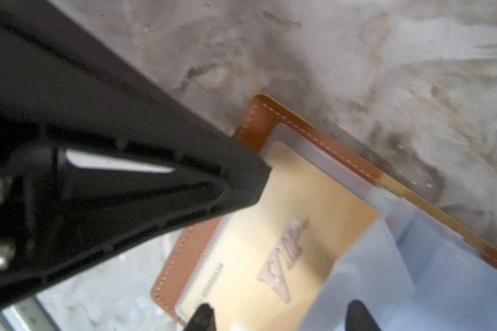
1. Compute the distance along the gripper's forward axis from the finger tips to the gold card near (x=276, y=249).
4.0 cm
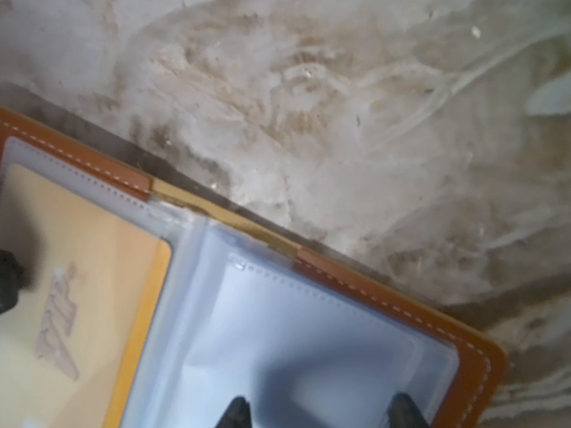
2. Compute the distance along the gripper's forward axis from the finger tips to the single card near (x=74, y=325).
2.1 cm
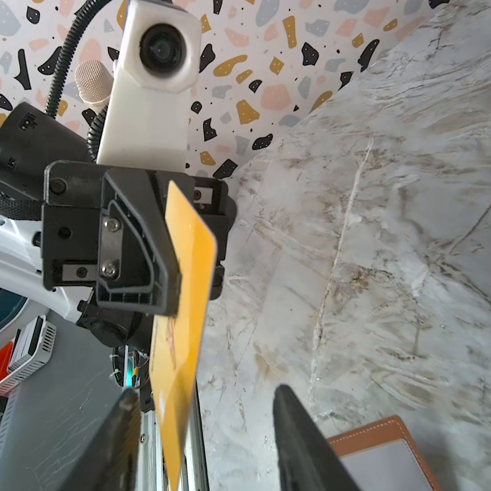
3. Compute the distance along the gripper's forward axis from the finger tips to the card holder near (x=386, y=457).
8.0 cm
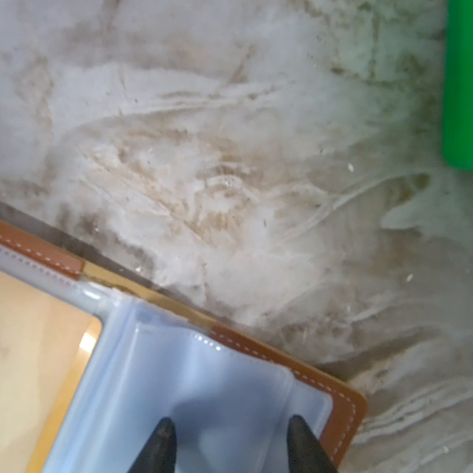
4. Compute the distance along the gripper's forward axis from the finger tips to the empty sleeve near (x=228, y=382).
0.6 cm
